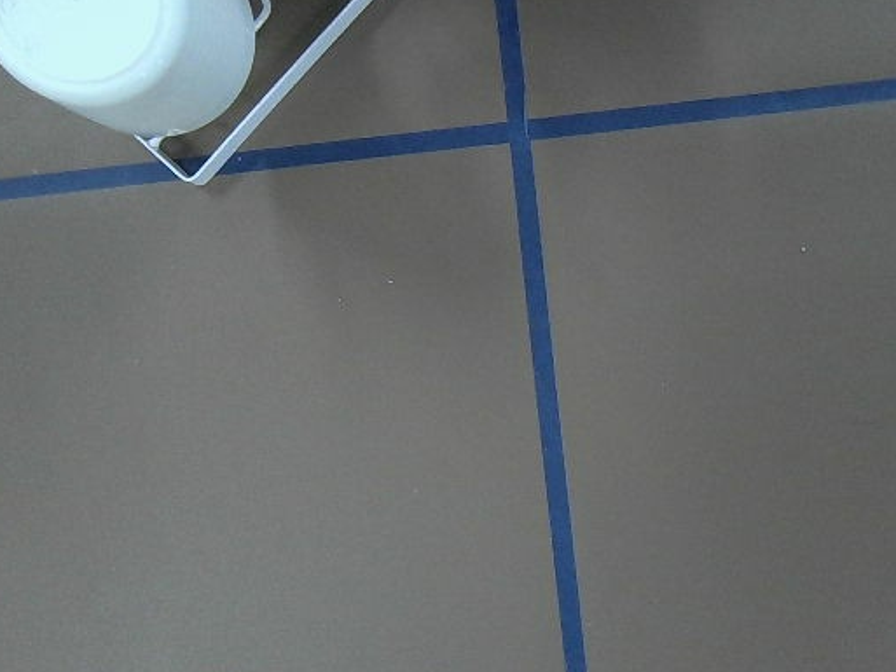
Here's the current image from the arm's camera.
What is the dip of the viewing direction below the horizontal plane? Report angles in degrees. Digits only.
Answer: 86
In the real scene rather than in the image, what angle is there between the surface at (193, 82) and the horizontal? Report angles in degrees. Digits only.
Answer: 84
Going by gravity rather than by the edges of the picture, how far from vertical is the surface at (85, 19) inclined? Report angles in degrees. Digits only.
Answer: 78
